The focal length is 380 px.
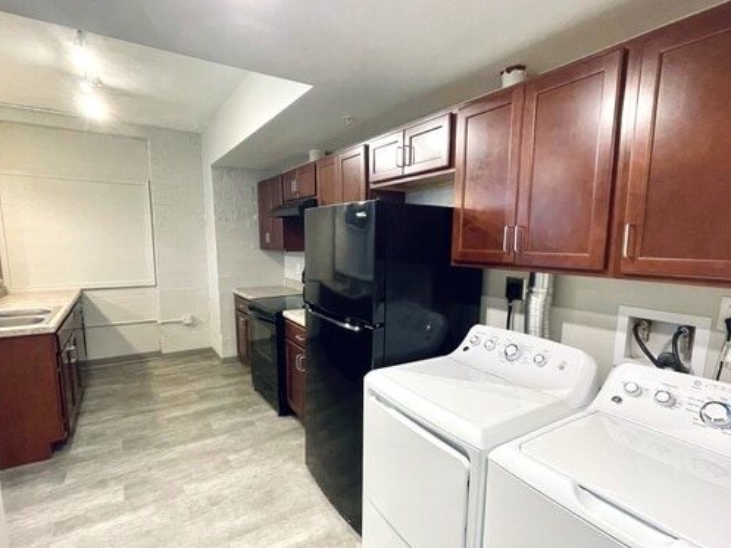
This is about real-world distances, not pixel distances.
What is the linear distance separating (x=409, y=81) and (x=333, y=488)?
2.21 m

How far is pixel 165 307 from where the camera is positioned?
457 cm

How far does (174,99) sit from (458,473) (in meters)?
3.68

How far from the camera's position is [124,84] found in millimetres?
3093

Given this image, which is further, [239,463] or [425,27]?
[239,463]

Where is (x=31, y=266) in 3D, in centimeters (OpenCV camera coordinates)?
(-346, -6, 397)

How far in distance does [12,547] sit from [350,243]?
222cm

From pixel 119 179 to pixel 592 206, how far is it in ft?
15.4

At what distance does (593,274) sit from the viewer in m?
1.25

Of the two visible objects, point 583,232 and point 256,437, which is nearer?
point 583,232

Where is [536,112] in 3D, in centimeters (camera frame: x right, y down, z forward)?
(63, -58, 142)

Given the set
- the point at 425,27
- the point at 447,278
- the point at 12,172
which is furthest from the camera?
the point at 12,172

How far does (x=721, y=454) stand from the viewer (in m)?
0.95

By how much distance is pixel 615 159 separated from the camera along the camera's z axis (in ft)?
3.93

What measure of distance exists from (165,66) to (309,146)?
44.9 inches

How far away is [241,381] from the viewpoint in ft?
12.9

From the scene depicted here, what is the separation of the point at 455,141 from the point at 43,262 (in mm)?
4428

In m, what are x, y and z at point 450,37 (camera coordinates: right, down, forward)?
(0.34, -0.93, 1.57)

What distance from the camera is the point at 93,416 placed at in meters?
3.11

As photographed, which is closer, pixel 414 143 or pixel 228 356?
pixel 414 143

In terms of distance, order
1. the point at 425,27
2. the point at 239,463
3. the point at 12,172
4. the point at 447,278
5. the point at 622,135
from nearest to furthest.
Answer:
1. the point at 622,135
2. the point at 425,27
3. the point at 447,278
4. the point at 239,463
5. the point at 12,172

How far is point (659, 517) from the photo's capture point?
0.73 metres

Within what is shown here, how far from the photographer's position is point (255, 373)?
3.64 meters
